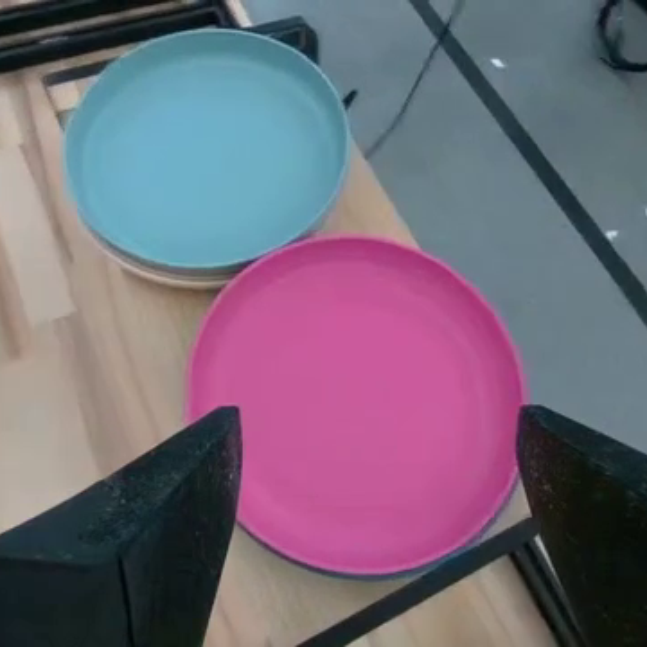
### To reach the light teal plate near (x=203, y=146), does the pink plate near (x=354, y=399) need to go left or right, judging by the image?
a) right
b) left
b) left

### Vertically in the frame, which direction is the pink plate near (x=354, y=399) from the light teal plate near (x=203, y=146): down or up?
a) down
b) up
a) down

